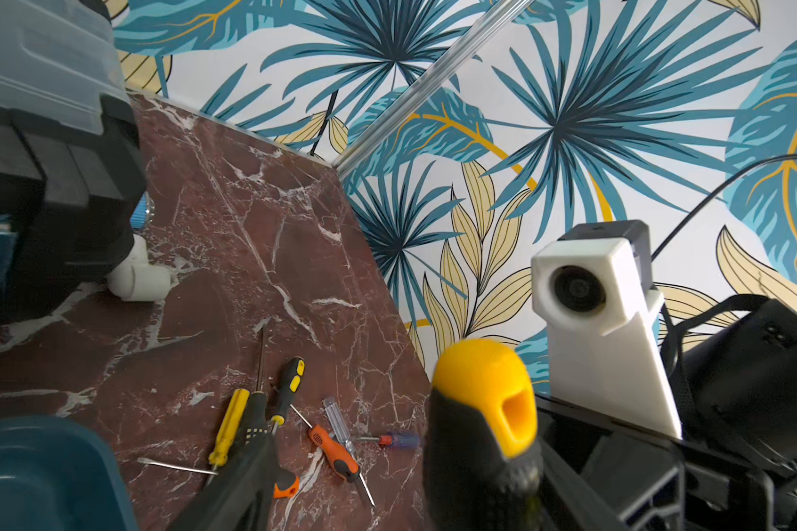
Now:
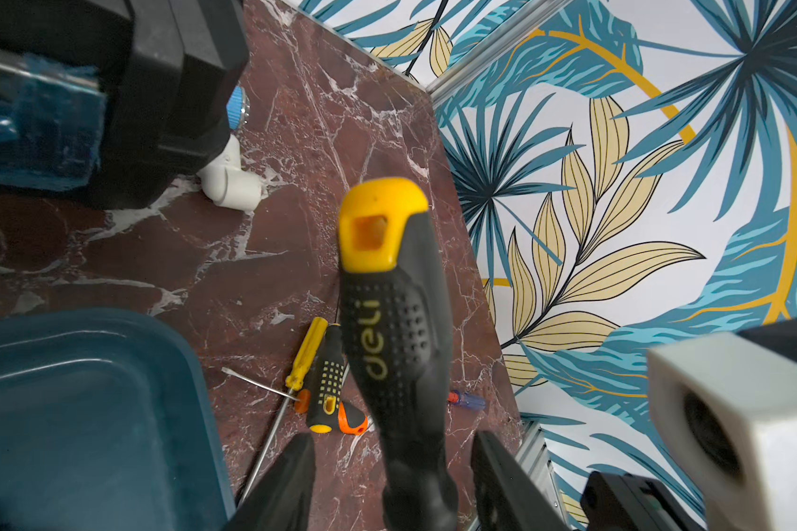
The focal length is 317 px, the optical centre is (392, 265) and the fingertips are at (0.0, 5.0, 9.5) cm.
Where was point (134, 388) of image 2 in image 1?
[38, 499]
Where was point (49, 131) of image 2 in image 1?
out of view
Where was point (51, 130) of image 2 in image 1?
out of view
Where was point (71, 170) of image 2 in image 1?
out of view
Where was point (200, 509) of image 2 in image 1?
out of view
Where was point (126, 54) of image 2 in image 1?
[38, 204]
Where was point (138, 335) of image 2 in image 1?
[43, 442]
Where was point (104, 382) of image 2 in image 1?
[3, 501]
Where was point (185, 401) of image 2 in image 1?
[98, 499]
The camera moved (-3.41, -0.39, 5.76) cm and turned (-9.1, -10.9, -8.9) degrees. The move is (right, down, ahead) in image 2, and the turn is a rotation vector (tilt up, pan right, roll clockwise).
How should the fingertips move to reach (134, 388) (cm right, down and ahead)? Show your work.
Same point in image 1: (38, 499)
Lens distortion: small, but non-square pixels can throw off triangulation
Depth by eye ≈ 21.2 cm
Right of the camera ≈ -17.3 cm
Down from the camera ≈ 7.7 cm
From the fingertips = (right, down, depth) − fingertips = (-17.3, 7.7, 21.2) − (0.0, 5.0, 9.5) = (-17.3, 2.7, 11.7) cm
Between the fingers? no
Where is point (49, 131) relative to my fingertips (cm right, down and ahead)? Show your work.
Same point in image 1: out of view, so can't triangulate
Depth by eye ≈ 13.3 cm
Right of the camera ≈ -14.5 cm
Down from the camera ≈ -5.3 cm
From the fingertips = (right, down, depth) − fingertips = (-14.5, -5.3, 13.3) − (0.0, 5.0, 9.5) = (-14.5, -10.3, 3.8) cm
Between the fingers? no
